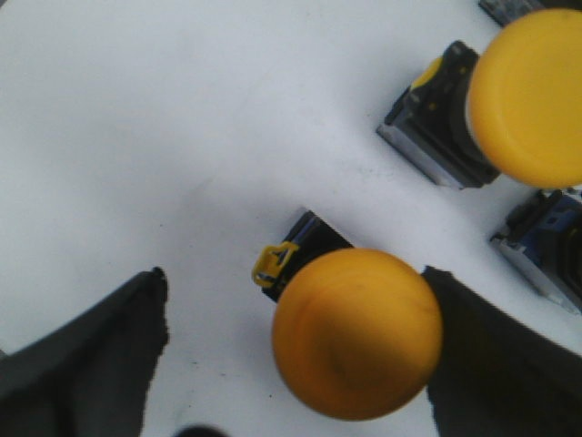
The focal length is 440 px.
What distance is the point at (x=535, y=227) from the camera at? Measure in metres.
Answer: About 0.156 metres
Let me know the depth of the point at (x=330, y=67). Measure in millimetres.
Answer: About 167 millimetres
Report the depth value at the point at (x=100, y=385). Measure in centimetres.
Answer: About 8.5 centimetres
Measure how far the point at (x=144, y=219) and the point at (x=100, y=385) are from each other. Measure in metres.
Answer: About 0.087 metres
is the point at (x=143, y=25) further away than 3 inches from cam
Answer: Yes
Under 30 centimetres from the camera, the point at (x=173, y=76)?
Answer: Yes
